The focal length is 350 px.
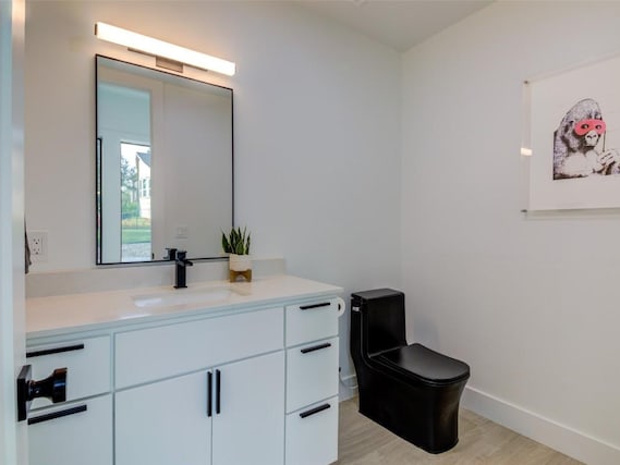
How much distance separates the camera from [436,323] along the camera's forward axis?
2488 mm

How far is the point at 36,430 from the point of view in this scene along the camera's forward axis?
1025mm

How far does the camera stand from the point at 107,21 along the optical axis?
1.60 meters

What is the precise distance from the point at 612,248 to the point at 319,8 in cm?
212

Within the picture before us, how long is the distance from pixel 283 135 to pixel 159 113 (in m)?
0.70

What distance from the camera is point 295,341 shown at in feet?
5.07

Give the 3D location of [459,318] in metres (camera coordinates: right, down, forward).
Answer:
(1.02, 0.58, 2.35)

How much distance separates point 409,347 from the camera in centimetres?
222

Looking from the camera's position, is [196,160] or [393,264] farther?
[393,264]

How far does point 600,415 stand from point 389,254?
1.48 meters

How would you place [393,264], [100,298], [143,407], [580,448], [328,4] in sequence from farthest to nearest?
1. [393,264]
2. [328,4]
3. [580,448]
4. [100,298]
5. [143,407]

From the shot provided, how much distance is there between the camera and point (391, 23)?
7.64 feet

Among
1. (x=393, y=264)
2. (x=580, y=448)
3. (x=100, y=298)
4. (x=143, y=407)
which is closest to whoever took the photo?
(x=143, y=407)

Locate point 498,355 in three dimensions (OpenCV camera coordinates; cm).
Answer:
(117, 76, 214)

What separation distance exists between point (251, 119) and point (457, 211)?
4.85 ft

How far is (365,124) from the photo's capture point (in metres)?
2.52

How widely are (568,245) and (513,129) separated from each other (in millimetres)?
739

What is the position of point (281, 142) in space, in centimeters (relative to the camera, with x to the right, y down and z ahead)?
(-17, -55, 213)

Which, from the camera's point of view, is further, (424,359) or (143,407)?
(424,359)

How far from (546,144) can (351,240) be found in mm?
1276

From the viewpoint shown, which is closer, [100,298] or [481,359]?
[100,298]

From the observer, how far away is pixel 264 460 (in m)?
1.47

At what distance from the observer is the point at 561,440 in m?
1.83
